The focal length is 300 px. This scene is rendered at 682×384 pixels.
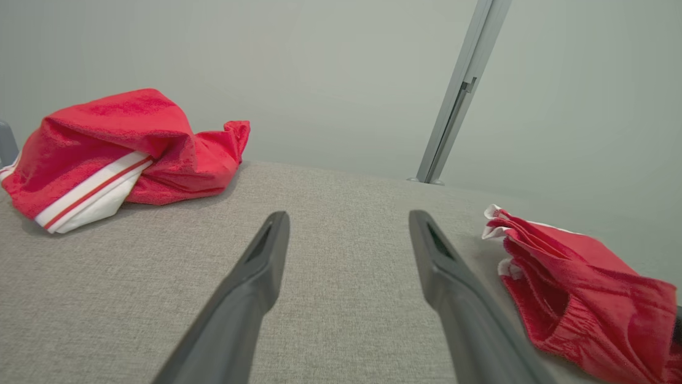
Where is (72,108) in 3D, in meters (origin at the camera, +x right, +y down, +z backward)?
(-0.218, -0.068, -0.247)

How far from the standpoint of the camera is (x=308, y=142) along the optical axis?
0.699 m

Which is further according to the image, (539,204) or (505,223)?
(539,204)

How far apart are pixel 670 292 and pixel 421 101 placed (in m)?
0.554

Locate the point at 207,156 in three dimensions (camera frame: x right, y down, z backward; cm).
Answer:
(-13.0, -3.5, -30.4)

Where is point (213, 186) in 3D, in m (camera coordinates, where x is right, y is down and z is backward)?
(-0.124, -0.005, -0.303)

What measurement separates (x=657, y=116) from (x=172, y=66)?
114.1cm

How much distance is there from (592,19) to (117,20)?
948mm

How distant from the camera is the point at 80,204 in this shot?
0.808 feet

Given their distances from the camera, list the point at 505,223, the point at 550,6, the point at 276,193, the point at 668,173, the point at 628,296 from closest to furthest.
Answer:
the point at 628,296 < the point at 505,223 < the point at 276,193 < the point at 550,6 < the point at 668,173

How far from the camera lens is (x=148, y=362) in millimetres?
178

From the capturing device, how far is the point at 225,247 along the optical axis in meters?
0.261

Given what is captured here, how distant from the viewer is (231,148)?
0.370 meters

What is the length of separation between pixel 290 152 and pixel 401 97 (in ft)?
0.921

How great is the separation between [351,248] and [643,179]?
98.7 centimetres

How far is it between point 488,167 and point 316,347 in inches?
27.82

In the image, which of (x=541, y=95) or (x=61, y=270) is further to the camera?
(x=541, y=95)

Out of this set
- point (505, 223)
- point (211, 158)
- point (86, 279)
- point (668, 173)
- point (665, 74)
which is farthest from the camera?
point (668, 173)

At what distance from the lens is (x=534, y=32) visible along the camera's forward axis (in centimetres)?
59.8

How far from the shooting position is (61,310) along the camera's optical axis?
19.5 centimetres

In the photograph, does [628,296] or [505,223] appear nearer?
[628,296]

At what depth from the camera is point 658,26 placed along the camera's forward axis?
1.916ft

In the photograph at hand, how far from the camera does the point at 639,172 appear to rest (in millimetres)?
777
